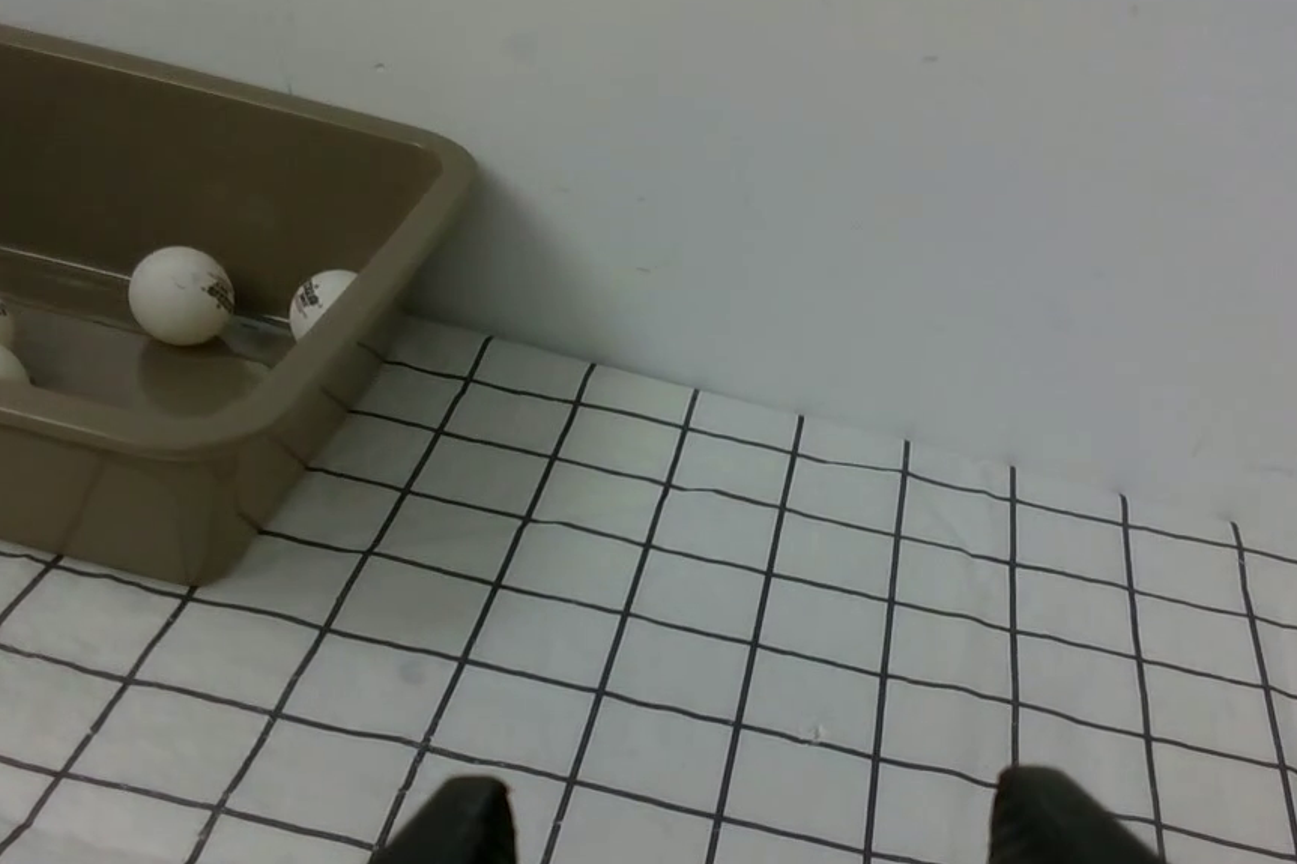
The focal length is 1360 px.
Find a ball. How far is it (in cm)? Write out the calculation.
Location: (178, 286)
Endpoints: (181, 247), (181, 344)
Size in pixels = 344 − 247 = 97 px
Actual size ≈ 3.9 cm
Depth = focal length × actual size / size in pixels = 1360 × 3.9 / 97 = 54.7 cm
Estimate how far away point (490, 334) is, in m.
0.61
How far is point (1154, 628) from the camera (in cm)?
53.0
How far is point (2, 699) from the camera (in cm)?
41.6
